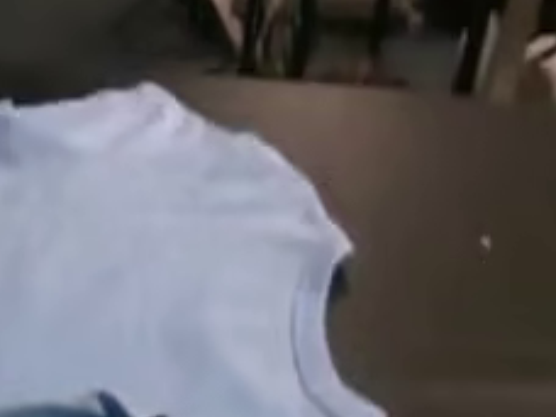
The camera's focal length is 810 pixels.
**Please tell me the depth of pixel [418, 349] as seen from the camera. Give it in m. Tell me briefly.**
The estimated depth of pixel [418, 349] from the camera is 0.419 m.

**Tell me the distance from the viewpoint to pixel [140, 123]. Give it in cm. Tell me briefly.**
In this image, the depth of pixel [140, 123] is roughly 60.9 cm.

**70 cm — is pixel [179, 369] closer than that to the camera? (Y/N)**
Y.

